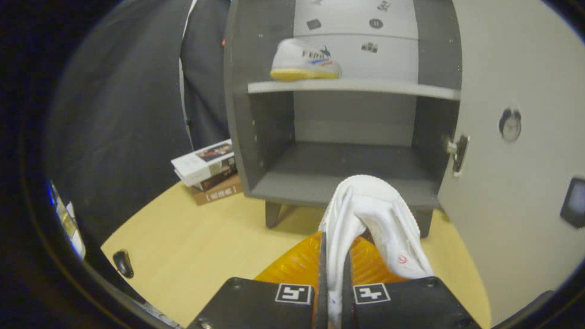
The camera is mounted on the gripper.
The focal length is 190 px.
camera to the spot at pixel <448, 156> distance pls
I need it in millimetres. Return JSON.
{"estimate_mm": 233}
dist the spot at pixel <342, 104> to the spot at pixel <223, 113>, in millimetres? Return JSON.
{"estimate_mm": 572}
nearer the camera? the spot at pixel <342, 104> or the spot at pixel <304, 260>
Return JSON.
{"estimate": "spot at pixel <304, 260>"}
What's farther from the viewpoint: the spot at pixel <274, 21> or the spot at pixel <438, 127>? Return JSON.
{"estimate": "spot at pixel <274, 21>"}
Am I right that the spot at pixel <450, 63> is closer to the camera than the spot at pixel <223, 113>, or not? Return JSON.
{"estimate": true}
